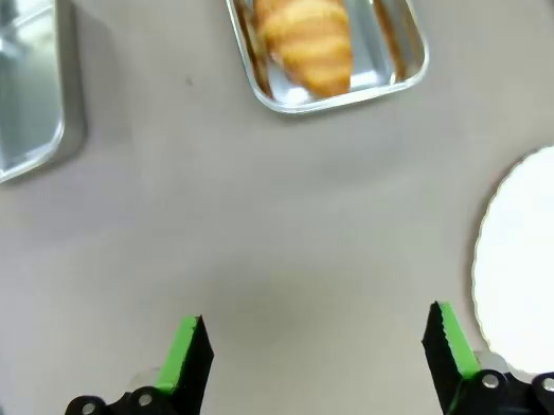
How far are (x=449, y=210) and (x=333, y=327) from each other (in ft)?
0.450

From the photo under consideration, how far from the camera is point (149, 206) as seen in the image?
0.992 ft

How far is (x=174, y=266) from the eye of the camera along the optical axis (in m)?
0.303

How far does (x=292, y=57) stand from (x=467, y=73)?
157 mm

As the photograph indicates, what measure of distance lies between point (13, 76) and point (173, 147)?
195 mm

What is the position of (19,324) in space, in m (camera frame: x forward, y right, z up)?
(0.309, -0.256, -0.114)

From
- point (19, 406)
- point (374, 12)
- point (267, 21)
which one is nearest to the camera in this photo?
point (267, 21)

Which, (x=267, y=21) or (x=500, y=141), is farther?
(x=500, y=141)

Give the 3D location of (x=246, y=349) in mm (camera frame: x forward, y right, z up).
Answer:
(304, -26, -118)

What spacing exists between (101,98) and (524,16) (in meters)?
0.406

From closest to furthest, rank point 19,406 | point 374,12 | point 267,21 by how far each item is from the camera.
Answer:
point 267,21 < point 374,12 < point 19,406

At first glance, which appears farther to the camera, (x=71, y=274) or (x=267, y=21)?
(x=71, y=274)

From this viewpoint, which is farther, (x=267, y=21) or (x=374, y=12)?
(x=374, y=12)

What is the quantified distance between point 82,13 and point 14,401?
0.410 meters

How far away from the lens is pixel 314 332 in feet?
0.991

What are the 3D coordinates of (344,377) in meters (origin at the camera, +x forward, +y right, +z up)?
(0.303, 0.057, -0.145)

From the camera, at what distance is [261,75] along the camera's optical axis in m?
0.285

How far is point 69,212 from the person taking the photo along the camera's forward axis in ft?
0.998

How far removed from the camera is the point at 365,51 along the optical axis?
29.3 cm

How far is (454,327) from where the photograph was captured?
11.2cm

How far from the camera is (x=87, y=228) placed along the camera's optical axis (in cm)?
30.4

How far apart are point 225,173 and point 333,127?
9.2cm

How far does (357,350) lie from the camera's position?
30.2 cm
